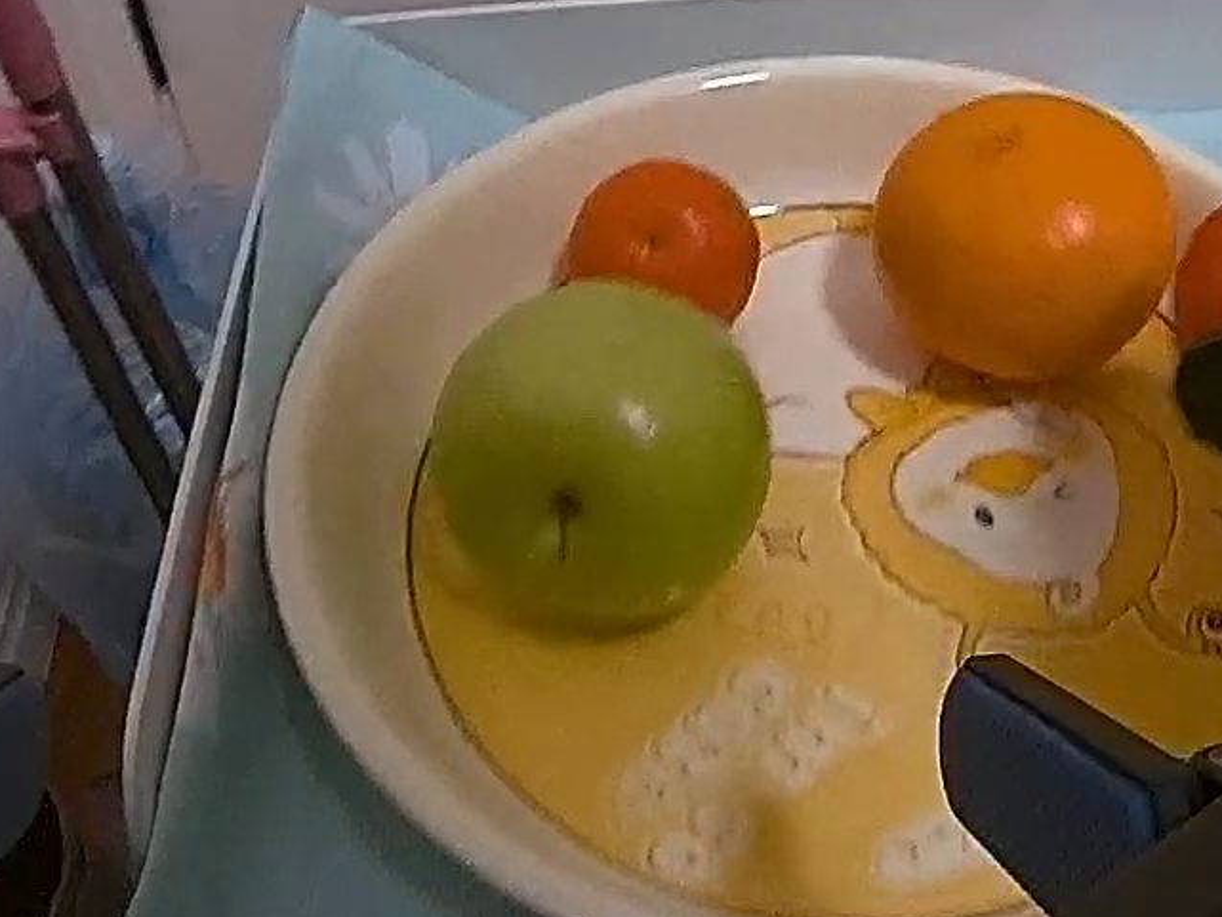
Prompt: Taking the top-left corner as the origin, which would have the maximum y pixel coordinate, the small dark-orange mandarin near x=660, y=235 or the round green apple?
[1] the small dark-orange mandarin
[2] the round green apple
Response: 2

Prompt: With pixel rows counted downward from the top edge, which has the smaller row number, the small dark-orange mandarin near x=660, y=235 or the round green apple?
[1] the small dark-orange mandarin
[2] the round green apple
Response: 1

